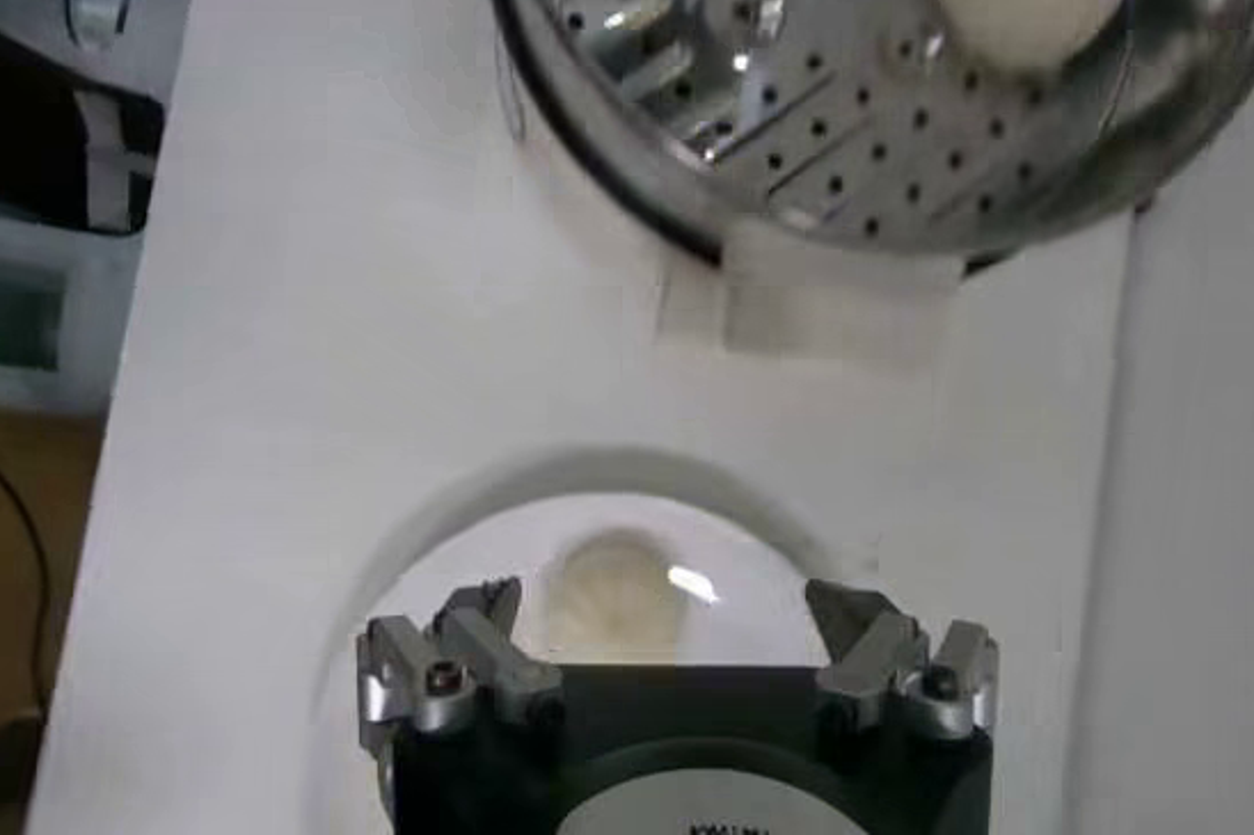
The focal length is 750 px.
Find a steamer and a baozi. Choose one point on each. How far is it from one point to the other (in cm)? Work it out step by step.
Steamer: at (806, 154), depth ≈ 30.9 cm
Baozi: at (612, 595), depth ≈ 43.1 cm
Gap in the image plane ≈ 22.7 cm
Depth gap = 43.1 − 30.9 = 12.2 cm
Total distance = √(gap in the image plane² + depth gap²) = √(22.7² + 12.2²) = 25.8 cm
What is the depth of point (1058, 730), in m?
0.477
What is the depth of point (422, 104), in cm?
43.2
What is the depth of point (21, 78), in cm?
76.5
